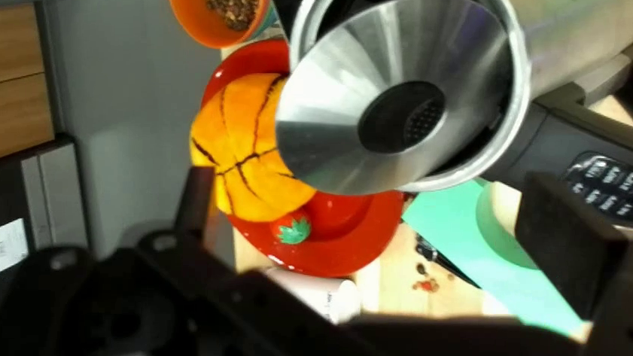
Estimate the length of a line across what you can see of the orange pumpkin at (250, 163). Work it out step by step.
Actual span ≈ 13.6 cm
Edge pixels: (230, 83), (265, 221)
Apparent span = √((265 − 230)² + (221 − 83)²) = 142 px
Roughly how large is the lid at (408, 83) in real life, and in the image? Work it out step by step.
Actual span ≈ 10.1 cm
Edge pixels: (284, 160), (501, 27)
Apparent span = √((501 − 284)² + (160 − 27)²) = 255 px
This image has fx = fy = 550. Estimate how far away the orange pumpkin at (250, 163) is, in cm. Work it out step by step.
Distance = focal length × actual span ÷ apparent span = 550 × 13.6 ÷ 142 = 52.7 cm
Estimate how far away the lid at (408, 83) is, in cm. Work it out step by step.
Distance = focal length × actual span ÷ apparent span = 550 × 10.1 ÷ 255 = 21.8 cm
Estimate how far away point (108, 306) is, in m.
0.107
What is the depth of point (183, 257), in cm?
10.8
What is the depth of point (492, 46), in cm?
21.6
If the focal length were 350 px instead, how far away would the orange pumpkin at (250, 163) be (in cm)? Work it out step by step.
Distance = focal length × actual span ÷ apparent span = 350 × 13.6 ÷ 142 = 33.5 cm
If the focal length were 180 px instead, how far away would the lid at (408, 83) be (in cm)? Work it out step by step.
Distance = focal length × actual span ÷ apparent span = 180 × 10.1 ÷ 255 = 7.1 cm
